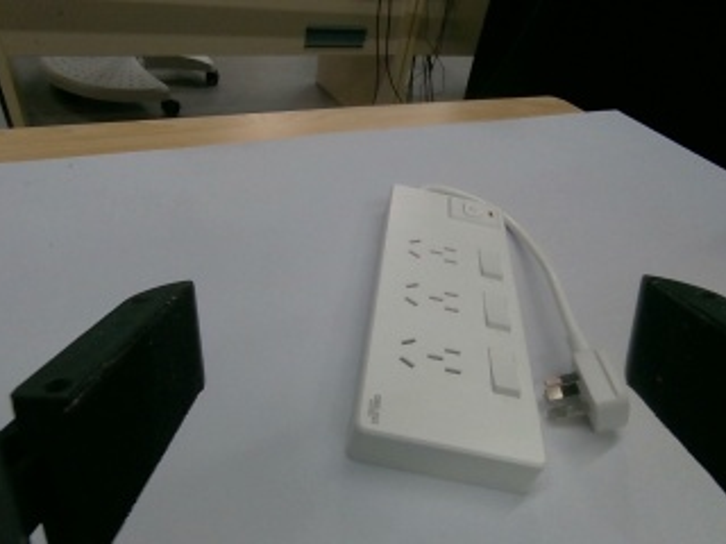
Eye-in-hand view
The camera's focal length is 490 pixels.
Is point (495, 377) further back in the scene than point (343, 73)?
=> No.
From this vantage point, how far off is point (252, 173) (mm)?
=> Around 393 millimetres.
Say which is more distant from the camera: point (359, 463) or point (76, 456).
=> Point (359, 463).
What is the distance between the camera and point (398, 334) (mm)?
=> Around 253 millimetres.
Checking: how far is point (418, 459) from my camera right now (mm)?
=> Around 216 millimetres.
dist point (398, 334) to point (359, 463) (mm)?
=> Around 66 millimetres.
